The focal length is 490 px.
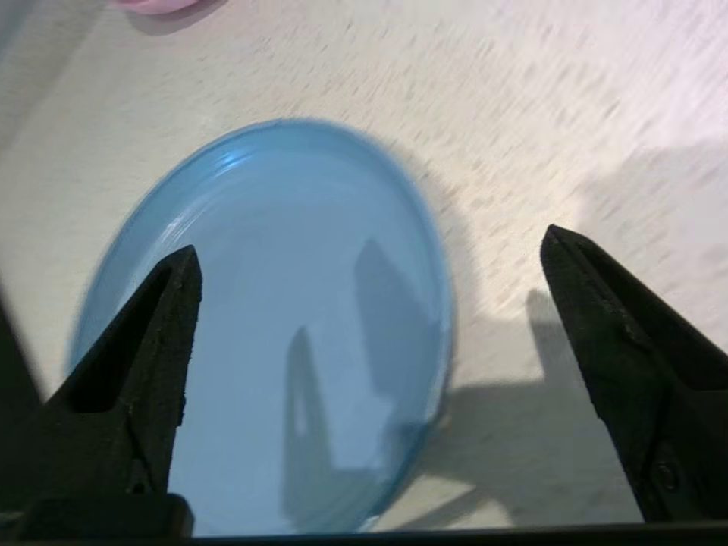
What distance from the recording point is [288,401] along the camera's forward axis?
0.216 m

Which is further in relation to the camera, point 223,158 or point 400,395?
point 223,158

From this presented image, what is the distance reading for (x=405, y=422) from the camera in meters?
0.182

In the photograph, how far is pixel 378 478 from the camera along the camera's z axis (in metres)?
0.179

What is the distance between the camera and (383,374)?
19.8cm

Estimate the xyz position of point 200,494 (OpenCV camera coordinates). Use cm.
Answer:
(-7.6, 10.2, 21.9)

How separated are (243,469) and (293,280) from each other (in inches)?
3.51

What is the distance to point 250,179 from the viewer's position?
0.911 feet

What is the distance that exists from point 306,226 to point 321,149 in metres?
0.042

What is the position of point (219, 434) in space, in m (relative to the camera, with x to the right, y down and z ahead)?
(-0.069, 0.077, 0.228)

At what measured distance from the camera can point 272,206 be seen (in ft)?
0.862

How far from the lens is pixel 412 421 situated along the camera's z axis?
17.8 cm

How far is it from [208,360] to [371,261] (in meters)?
0.100

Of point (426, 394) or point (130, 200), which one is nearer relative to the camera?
point (426, 394)

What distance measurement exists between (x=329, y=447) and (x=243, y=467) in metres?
0.046

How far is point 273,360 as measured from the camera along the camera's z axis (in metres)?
0.228
